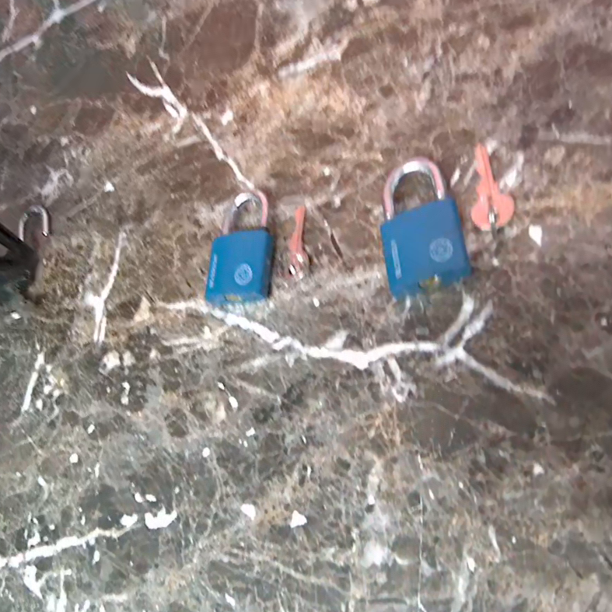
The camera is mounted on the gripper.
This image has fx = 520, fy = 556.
<question>Say someone nudges the blue padlock located at (424, 245) straight away from the middle of the picture. Would it slide right or left?
a. left b. right</question>
<answer>b</answer>
<question>A lid slides in horizontally and hides the small key located at (299, 260) only after hiding the blue padlock located at (424, 245). From which side of the image does it enter: right or left?
a. left b. right</question>
<answer>b</answer>
